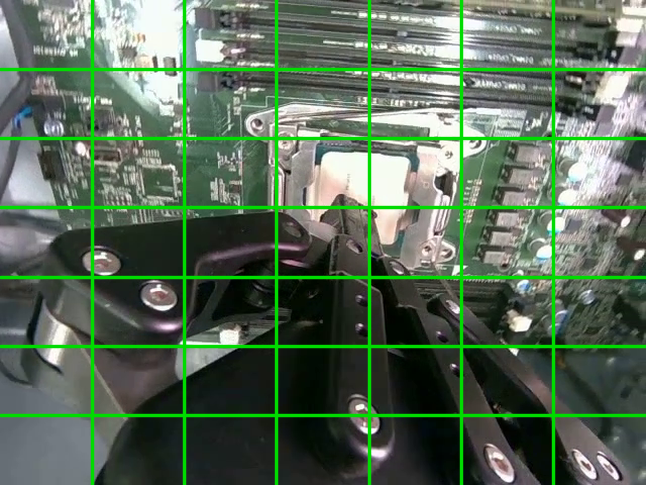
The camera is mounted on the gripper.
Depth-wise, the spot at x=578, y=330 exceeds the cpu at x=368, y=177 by 5.4 centimeters.
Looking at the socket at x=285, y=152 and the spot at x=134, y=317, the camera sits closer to the spot at x=134, y=317.
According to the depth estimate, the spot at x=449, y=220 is 19.3 centimeters from the camera.
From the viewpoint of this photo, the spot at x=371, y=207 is 18.2 centimeters away.
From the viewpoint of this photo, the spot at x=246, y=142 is 17.5 centimeters away.
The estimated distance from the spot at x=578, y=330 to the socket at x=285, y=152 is 19.6 centimeters.
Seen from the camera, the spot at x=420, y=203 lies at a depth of 17.1 centimeters.
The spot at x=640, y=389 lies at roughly 19.3 centimeters from the camera.
